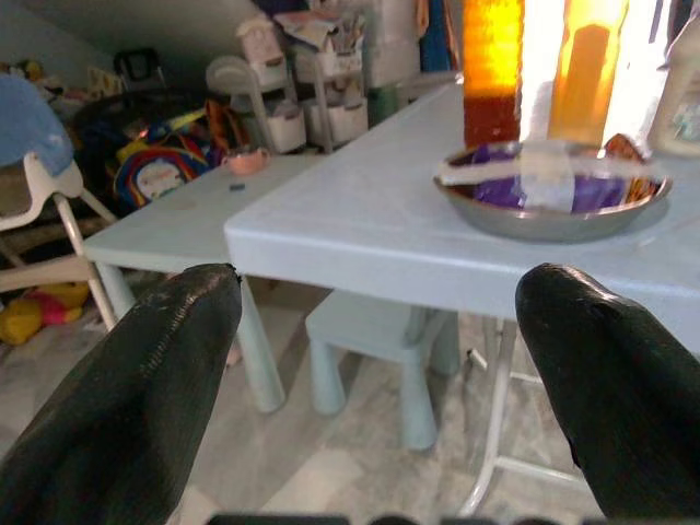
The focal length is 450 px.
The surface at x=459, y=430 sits 0.996 meters from the camera.
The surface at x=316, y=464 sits 0.964 meters from the camera.
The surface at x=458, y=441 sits 0.974 meters from the camera.
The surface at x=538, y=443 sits 0.944 meters from the camera.
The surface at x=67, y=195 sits 1.271 meters from the camera.
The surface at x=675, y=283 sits 0.251 meters from the camera.
